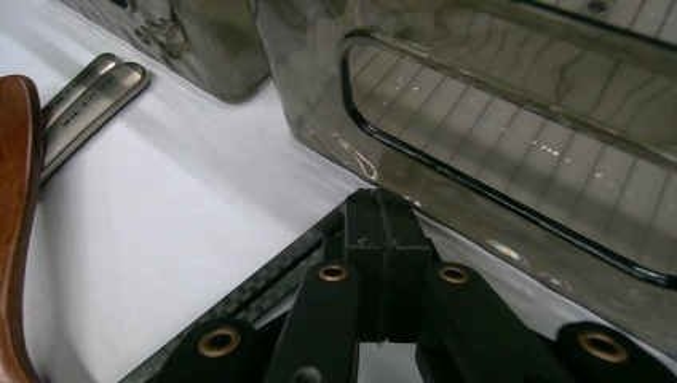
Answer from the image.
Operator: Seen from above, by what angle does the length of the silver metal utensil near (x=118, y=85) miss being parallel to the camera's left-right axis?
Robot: Approximately 57°.
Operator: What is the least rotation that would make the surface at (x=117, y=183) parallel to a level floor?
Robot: Approximately 0°.
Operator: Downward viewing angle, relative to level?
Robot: Approximately 63°.
